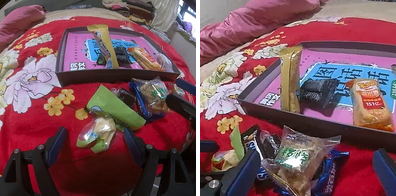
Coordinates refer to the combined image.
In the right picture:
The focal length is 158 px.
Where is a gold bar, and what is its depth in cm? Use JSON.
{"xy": [290, 82], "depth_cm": 20.5}
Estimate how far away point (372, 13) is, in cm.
71.9
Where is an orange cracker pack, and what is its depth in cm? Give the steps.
Position in the image: (371, 105)
Opposite edges: (352, 109), (385, 103)
Apparent span = √((385 - 352)² + (109 - 103)²) = 34 px
Physical span ≈ 4.1 cm
Depth = focal length × physical span / apparent span = 158 × 4.1 / 34 = 19.1 cm
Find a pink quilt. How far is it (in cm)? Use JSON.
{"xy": [258, 20], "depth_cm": 68.1}
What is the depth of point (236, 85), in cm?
34.6
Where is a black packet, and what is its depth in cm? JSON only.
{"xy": [319, 89], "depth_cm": 21.6}
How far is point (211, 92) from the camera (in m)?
0.33
